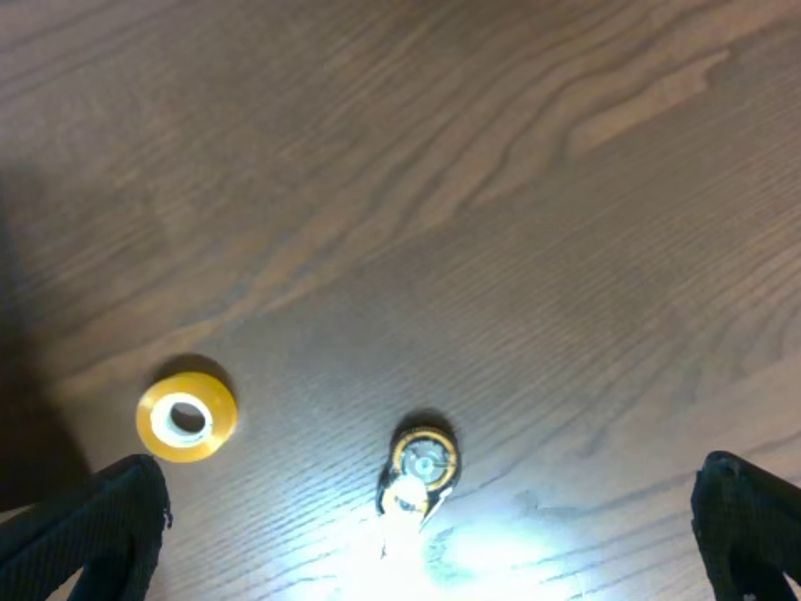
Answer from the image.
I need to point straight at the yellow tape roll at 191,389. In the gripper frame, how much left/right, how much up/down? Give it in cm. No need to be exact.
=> 15 centimeters to the left and 12 centimeters down.
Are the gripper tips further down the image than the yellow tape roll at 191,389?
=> Yes.
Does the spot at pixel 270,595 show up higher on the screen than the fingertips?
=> No.
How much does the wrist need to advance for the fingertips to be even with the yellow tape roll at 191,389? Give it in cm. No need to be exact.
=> About 21 centimeters.
